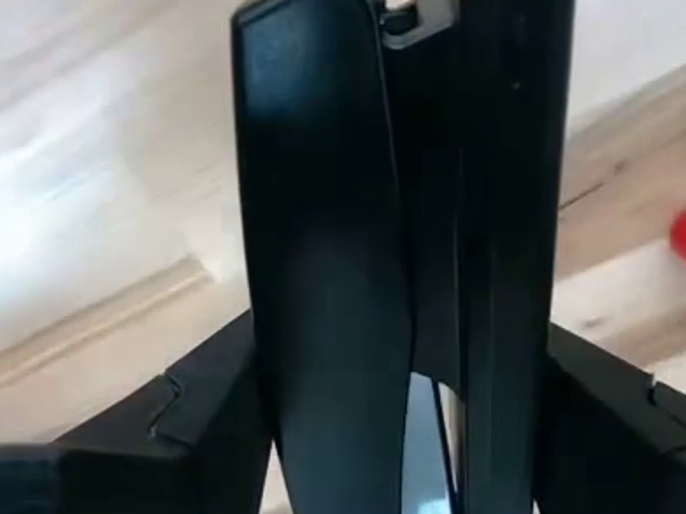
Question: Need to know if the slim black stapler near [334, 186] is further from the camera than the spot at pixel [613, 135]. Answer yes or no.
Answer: No.

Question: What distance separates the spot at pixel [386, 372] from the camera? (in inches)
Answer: 2.9

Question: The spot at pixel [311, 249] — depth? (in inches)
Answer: 2.6

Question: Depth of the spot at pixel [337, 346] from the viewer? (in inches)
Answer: 2.9

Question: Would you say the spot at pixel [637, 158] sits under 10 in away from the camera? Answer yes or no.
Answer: Yes.

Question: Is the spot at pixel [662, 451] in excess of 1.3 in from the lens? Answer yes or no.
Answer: Yes.

